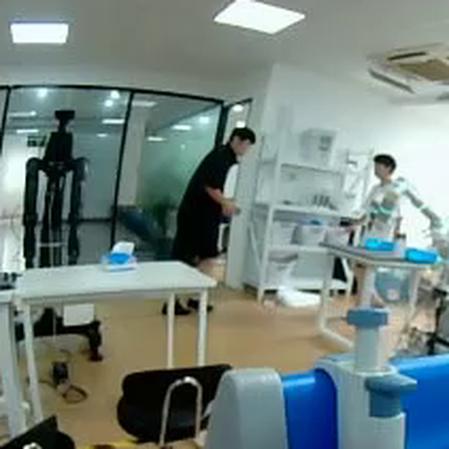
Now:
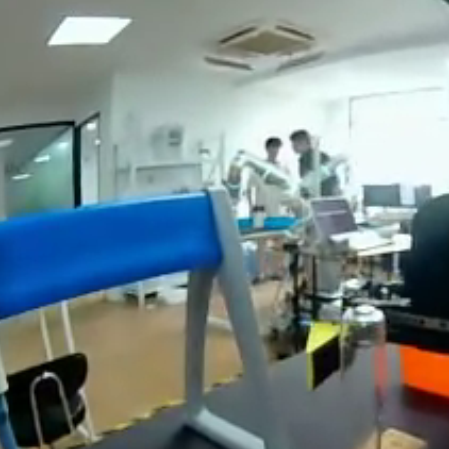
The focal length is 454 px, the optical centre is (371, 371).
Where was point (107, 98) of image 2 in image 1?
[262, 87]
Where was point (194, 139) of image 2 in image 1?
[343, 148]
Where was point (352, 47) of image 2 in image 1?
out of view
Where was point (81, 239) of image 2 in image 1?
out of view
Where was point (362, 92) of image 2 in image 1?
out of view
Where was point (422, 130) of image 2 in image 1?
out of view
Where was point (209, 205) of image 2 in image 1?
out of view
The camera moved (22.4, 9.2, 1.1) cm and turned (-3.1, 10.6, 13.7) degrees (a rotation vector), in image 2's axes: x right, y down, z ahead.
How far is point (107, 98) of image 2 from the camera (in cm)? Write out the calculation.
Match in image 1: (262, 87)
Lens distortion: too large to triangulate
Estimated depth ≈ 347.1 cm
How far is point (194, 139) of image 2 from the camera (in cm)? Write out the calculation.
Match in image 1: (343, 148)
Lens distortion: too large to triangulate
Estimated depth ≈ 427.5 cm
